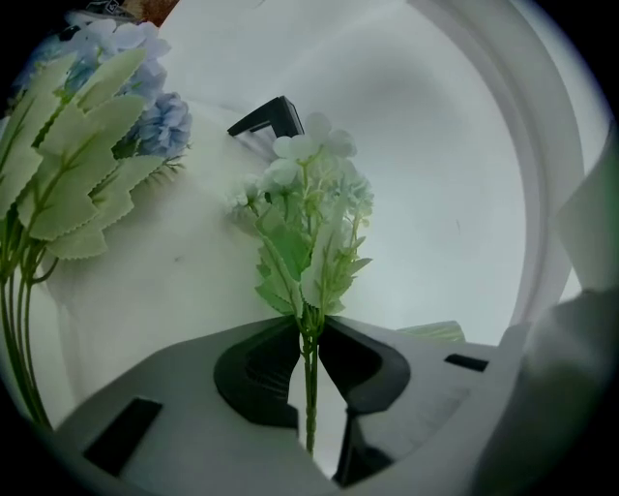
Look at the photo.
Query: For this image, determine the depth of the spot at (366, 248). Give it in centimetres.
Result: 39.8 cm.
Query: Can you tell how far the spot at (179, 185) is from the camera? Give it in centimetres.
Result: 9.7 cm.
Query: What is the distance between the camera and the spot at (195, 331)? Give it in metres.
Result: 0.067 m.
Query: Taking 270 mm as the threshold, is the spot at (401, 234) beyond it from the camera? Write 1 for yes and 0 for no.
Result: 1
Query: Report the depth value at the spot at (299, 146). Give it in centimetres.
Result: 9.9 cm.
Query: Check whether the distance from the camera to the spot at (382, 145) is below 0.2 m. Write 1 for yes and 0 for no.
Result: 0
